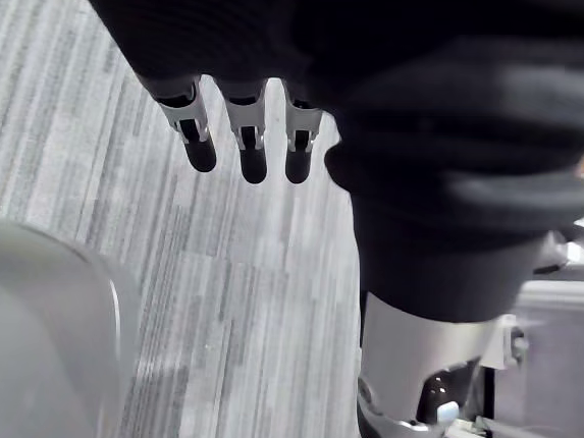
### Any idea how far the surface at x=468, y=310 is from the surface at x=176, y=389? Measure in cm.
69.0 centimetres

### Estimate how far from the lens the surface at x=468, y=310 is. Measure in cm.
6.0 centimetres

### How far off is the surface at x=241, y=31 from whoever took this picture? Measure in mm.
62 millimetres

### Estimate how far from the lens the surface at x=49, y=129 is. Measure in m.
0.528 metres

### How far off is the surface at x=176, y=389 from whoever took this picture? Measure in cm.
61.6 centimetres

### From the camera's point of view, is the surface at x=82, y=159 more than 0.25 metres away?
yes

